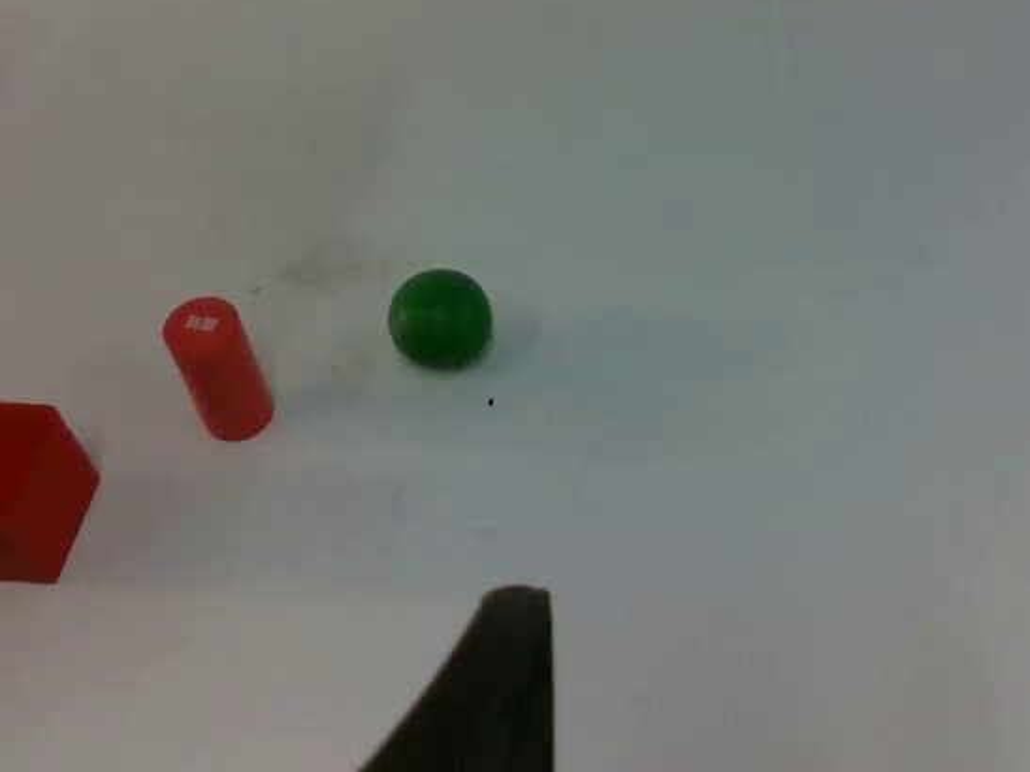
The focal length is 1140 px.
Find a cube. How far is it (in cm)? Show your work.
Pixel: (40, 490)
Opposite edges: (49, 405), (49, 582)
Apparent size = 582 - 405 = 177 px
Physical size ~ 6.6 cm
Distance = focal length * physical size / apparent size = 1140 * 6.6 / 177 = 42.5 cm
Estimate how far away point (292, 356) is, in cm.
50.3
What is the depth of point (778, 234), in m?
0.551
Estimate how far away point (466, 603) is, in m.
0.425
